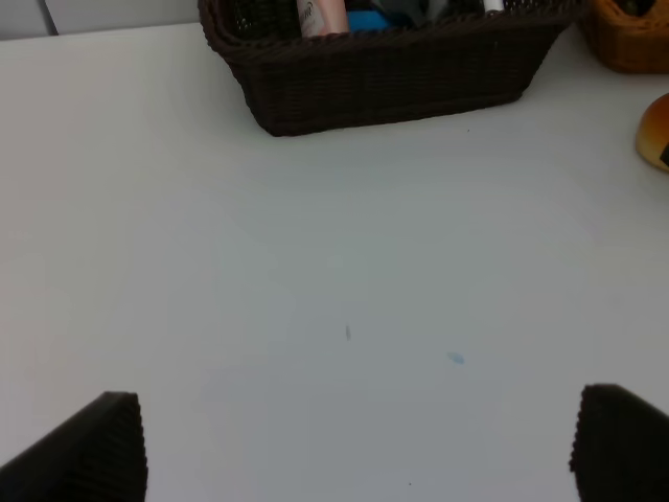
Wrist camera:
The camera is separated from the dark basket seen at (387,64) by 491 mm.
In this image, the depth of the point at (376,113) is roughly 539 mm.
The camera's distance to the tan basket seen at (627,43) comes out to 555 mm.
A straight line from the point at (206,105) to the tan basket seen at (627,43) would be 371 mm long.
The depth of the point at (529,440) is 392 mm.
